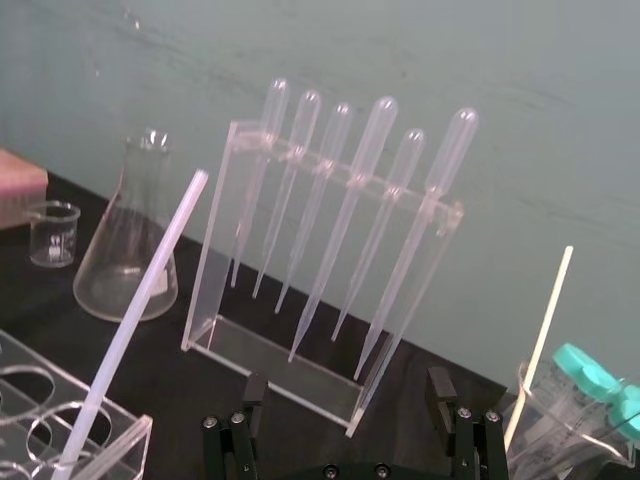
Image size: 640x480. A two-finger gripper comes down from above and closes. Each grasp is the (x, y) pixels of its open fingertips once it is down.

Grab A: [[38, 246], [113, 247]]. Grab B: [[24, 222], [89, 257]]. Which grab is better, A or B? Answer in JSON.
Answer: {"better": "B", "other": "finger_hits_object"}

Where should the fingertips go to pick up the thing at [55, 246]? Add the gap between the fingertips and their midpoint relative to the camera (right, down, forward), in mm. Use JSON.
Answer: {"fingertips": [[12, 238], [91, 241]], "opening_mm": 61, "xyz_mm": [-257, -6, 371]}

